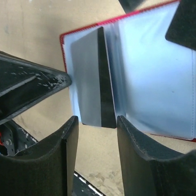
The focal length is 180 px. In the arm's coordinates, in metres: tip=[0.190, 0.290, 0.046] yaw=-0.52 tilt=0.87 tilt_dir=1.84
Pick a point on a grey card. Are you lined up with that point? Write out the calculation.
Grey card: pixel (92, 77)
Going straight down, the gripper lands at: (110, 112)
Error right in the image ≈ -0.024 m
Error up in the image ≈ 0.029 m
Image right, in the arm's axes = (cos(yaw), sin(yaw)) = (cos(-0.52), sin(-0.52)) = (0.868, -0.497)
Image up, in the arm's axes = (-sin(yaw), cos(yaw)) = (0.497, 0.868)
Move = error right × image right + error up × image up = -0.024 × (0.868, -0.497) + 0.029 × (0.497, 0.868) = (-0.006, 0.037) m
Goal = tip + move = (0.190, 0.290) + (-0.006, 0.037) = (0.184, 0.327) m
Distance to move = √((-0.006)² + 0.037²) = 0.037 m
Lined up (within 0.02 m)? 0.037 ≥ 0.02, so no
